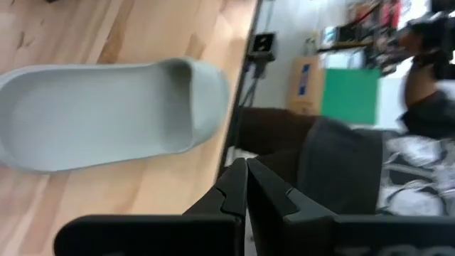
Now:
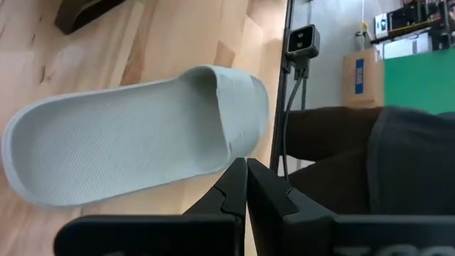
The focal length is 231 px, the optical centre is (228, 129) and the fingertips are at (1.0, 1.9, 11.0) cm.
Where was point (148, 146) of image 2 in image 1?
[122, 124]
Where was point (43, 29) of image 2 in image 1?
out of view
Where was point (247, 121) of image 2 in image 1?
[210, 113]
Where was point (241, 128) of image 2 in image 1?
[206, 118]
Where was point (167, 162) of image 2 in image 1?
[137, 140]
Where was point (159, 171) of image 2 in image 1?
[129, 147]
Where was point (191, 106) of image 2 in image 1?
[164, 93]
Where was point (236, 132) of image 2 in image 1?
[201, 121]
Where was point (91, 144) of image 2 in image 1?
[68, 116]
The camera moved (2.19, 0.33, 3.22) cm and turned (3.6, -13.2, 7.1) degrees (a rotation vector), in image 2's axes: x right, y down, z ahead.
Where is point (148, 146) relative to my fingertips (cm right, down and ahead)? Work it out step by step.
In image 1: (122, 124)
Lens distortion: small
With the camera's turn undone = (122, 124) rotated by (-3.6, 13.2, -7.1) degrees = (182, 147)
Shift in x = 182 - 148 = 34 px
Pixels from centre = 182 - 228 = -46 px
Depth = (focal length * move right - pixels from centre * move ahead) / shift = (231 * 2.19 - (-46) * 3.22) / 34 = (505.89 - (-148.12)) / 34 = 654.01 / 34 = 19.2 cm
Right of the camera = (x - centre x) * depth / focal length = (148 - 228) * 19.2 / 231 = -6.6 cm
Down from the camera = (y - centre y) * depth / focal length = (146 - 129) * 19.2 / 231 = 1.4 cm
Offset = (right, down, depth) - fingertips = (-6.6, 1.4, 19.2) - (1.0, 1.9, 11.0) = (-7.6, -0.5, 8.2) cm
Is that point where the fingertips would close? no
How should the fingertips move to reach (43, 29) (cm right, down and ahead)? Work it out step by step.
In image 1: out of view, so can't triangulate
Depth ~ 16.7 cm
Right of the camera ~ -13.6 cm
Down from the camera ~ -7.4 cm
Offset = (right, down, depth) - fingertips = (-13.6, -7.4, 16.7) - (1.0, 1.9, 11.0) = (-14.6, -9.3, 5.7) cm
Is that point where the fingertips would close? no
